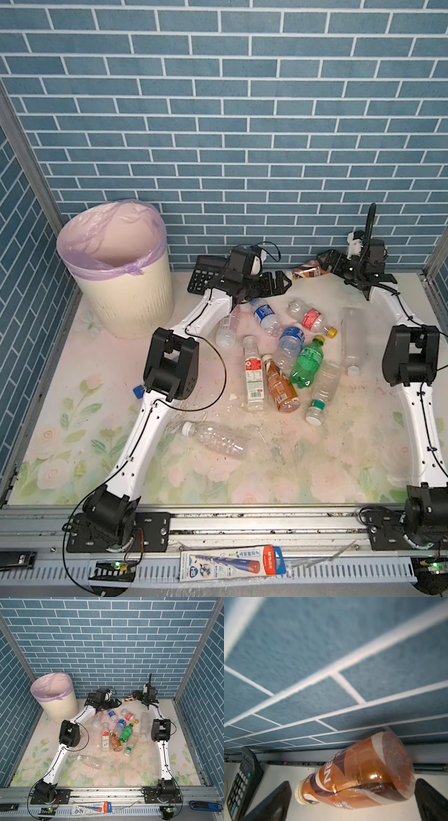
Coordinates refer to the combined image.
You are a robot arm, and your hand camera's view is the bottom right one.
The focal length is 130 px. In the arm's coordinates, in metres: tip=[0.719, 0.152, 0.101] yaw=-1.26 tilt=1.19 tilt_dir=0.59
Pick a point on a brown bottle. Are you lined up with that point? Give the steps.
Brown bottle: at (358, 779)
Where the gripper would land if lowered vertically: (359, 789)
Offset right in the picture ≈ 0.001 m
Offset up in the picture ≈ 0.006 m
Picture right, in the arm's axes = (cos(yaw), sin(yaw)) = (cos(-1.26), sin(-1.26)) = (0.306, -0.952)
Picture up, in the arm's axes = (-sin(yaw), cos(yaw)) = (0.952, 0.306)
Move = offset right × picture right + offset up × picture up = 0.001 × (0.306, -0.952) + 0.006 × (0.952, 0.306) = (0.006, 0.001) m
Target = tip + move = (0.719, 0.152) + (0.006, 0.001) = (0.725, 0.153) m
Length of the move = √(0.006² + 0.001²) = 0.006 m
Lined up (within 0.02 m)? 0.006 < 0.02, so yes
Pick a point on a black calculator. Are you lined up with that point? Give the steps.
Black calculator: at (245, 781)
Where the gripper would land if lowered vertically: (359, 789)
Offset right in the picture ≈ -0.348 m
Offset up in the picture ≈ 0.047 m
Picture right, in the arm's axes = (cos(yaw), sin(yaw)) = (cos(-1.26), sin(-1.26)) = (0.306, -0.952)
Picture up, in the arm's axes = (-sin(yaw), cos(yaw)) = (0.952, 0.306)
Move = offset right × picture right + offset up × picture up = -0.348 × (0.306, -0.952) + 0.047 × (0.952, 0.306) = (-0.062, 0.346) m
Target = tip + move = (0.719, 0.152) + (-0.062, 0.346) = (0.657, 0.498) m
Length of the move = √((-0.062)² + 0.346²) = 0.352 m
Lined up (within 0.02 m)? 0.352 ≥ 0.02, so no
